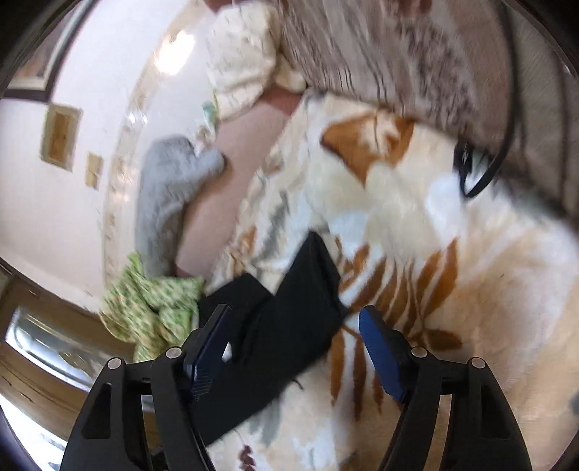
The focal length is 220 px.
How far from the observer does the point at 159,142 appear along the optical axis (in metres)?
0.70

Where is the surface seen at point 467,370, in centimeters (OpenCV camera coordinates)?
(6.4, 4.5, 5.4)

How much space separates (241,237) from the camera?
509 mm

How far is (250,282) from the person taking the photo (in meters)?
0.35

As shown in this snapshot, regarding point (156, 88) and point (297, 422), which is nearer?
point (297, 422)

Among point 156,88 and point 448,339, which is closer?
point 448,339

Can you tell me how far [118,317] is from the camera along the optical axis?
26.83 inches

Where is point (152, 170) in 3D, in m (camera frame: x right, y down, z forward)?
(-0.469, -0.256, 0.597)

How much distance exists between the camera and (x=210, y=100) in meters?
0.49

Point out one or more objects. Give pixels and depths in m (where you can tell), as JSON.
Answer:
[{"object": "black cable", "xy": [485, 170]}, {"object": "black pants", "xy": [290, 319], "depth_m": 0.216}, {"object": "blanket", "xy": [452, 308], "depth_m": 0.094}]

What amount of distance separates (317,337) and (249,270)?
0.771 feet

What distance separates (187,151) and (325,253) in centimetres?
61.9

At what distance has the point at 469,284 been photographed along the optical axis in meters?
0.09

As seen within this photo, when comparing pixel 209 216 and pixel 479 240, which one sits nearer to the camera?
pixel 479 240

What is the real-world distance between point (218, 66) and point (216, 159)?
0.871ft

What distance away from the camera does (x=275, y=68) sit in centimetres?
36.9

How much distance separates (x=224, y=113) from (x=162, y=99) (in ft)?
1.33

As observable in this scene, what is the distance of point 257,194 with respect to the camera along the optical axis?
490 millimetres
